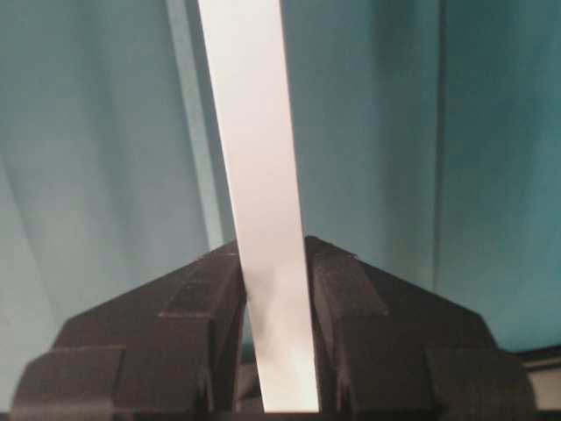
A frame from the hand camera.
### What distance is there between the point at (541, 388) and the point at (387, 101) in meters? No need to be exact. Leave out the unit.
0.29

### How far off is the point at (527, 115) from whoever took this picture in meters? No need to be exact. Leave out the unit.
0.43

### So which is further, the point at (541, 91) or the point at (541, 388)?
point at (541, 388)

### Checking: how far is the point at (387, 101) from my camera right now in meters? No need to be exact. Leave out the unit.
0.42

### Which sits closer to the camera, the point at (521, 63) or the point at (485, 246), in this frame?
point at (521, 63)

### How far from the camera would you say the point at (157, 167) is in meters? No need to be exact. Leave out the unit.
0.43

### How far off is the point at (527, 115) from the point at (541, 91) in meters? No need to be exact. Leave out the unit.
0.02

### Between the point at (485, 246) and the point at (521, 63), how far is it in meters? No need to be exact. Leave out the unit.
0.15

